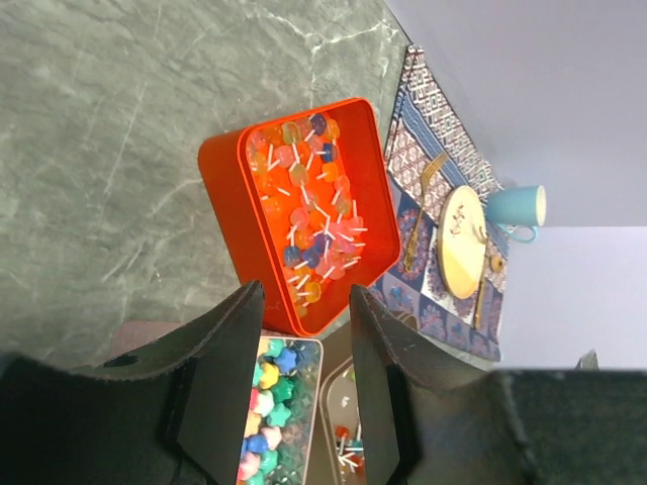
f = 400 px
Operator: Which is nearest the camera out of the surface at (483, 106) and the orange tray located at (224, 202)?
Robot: the orange tray located at (224, 202)
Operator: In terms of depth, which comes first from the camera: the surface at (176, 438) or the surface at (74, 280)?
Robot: the surface at (176, 438)
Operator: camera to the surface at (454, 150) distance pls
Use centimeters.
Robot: about 71.2 centimeters
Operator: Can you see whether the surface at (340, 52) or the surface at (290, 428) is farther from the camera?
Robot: the surface at (340, 52)
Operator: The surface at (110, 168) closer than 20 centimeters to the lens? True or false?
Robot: false
